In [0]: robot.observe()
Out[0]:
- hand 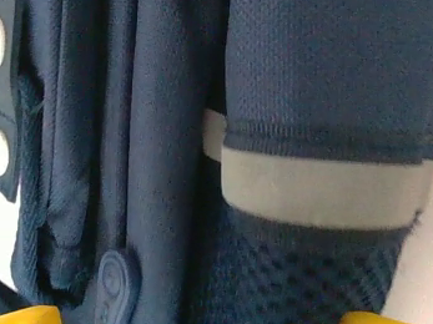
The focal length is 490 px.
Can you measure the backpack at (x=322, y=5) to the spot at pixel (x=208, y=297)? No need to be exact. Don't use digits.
sixty millimetres

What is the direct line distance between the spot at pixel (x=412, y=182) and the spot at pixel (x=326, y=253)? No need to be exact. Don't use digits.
eighteen millimetres

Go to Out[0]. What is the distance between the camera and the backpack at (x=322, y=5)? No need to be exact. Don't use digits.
seventy-four millimetres

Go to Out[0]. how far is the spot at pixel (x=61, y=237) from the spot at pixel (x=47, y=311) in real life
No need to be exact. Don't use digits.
thirty-nine millimetres

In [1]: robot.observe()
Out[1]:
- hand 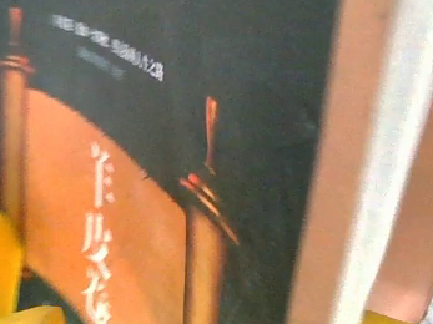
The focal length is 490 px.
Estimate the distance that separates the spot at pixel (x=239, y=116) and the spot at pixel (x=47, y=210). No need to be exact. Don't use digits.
seventy-seven millimetres

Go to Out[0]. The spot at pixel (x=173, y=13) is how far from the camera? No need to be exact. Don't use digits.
ninety-one millimetres

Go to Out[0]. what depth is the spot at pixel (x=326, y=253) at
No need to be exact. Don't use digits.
eighty-two millimetres

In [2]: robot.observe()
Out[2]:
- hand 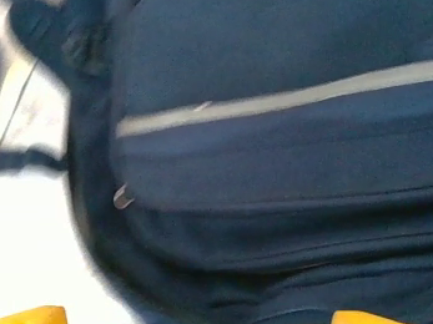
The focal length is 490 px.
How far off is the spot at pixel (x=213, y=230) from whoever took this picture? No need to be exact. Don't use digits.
two hundred fifty-six millimetres

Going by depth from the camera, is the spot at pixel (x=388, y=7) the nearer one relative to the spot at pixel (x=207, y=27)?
yes

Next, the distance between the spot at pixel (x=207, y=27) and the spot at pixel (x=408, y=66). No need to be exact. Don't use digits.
one hundred eighteen millimetres

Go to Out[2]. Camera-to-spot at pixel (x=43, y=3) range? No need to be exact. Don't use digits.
four hundred thirty-nine millimetres

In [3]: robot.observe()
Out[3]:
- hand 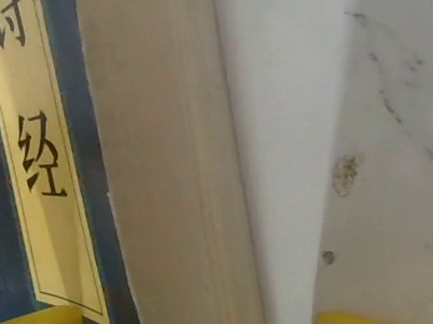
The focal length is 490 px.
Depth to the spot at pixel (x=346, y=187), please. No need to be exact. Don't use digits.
eighty-eight millimetres

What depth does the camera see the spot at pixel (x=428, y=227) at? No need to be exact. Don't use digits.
eighty-three millimetres

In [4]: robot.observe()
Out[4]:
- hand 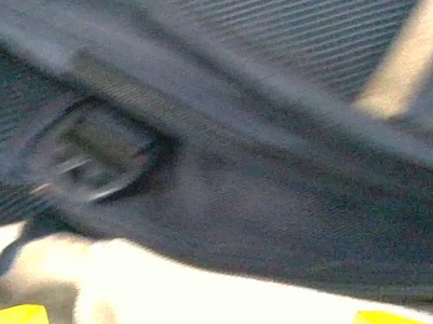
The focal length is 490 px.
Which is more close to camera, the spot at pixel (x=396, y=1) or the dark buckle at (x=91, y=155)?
the spot at pixel (x=396, y=1)

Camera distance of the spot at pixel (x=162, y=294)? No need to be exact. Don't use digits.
two hundred fifteen millimetres

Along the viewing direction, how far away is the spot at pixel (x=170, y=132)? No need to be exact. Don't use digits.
one hundred fifty-eight millimetres

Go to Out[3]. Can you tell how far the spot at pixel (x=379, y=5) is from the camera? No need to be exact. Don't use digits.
eighty millimetres

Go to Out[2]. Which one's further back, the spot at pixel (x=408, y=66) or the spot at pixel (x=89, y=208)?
the spot at pixel (x=89, y=208)

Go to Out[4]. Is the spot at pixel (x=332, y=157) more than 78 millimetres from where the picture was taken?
yes

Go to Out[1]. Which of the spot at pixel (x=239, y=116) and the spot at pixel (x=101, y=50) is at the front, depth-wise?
the spot at pixel (x=239, y=116)

